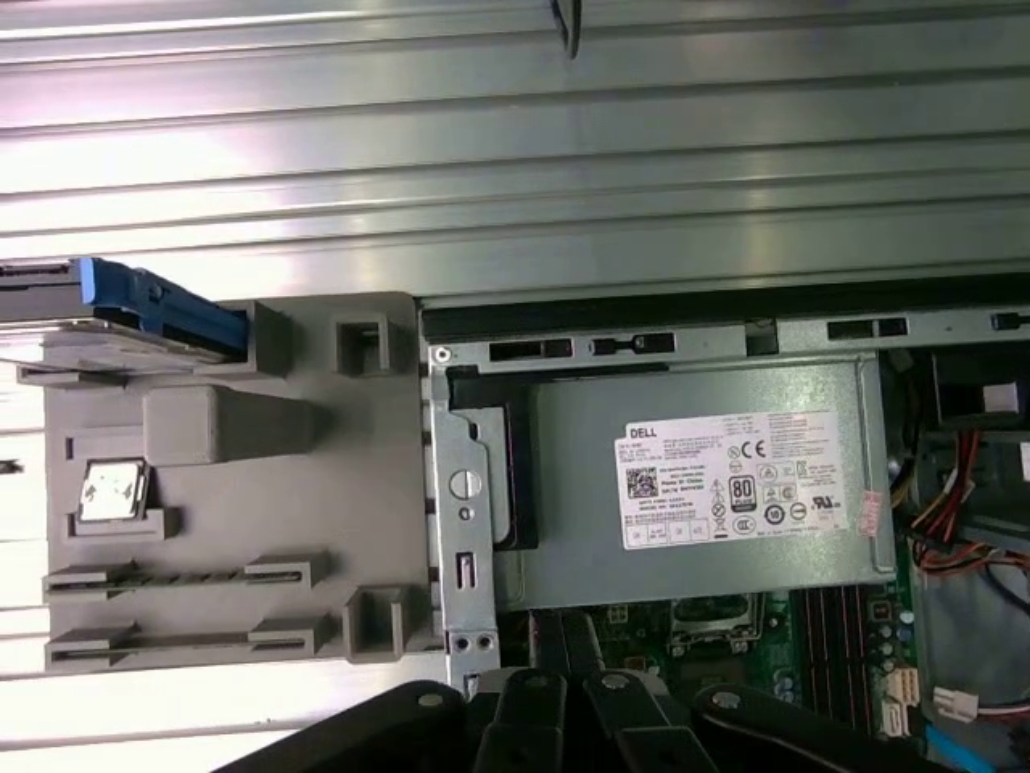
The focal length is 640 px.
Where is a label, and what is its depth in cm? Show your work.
Pixel: (737, 475)
Opposite edges: (619, 487), (842, 468)
Size in the image = √((842 − 619)² + (487 − 468)²) = 224 px
Physical size ≈ 7.7 cm
Distance = focal length × physical size ÷ size in the image = 640 × 7.7 ÷ 224 = 22.0 cm
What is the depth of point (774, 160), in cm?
38.5
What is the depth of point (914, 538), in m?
0.326
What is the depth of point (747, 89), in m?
0.386
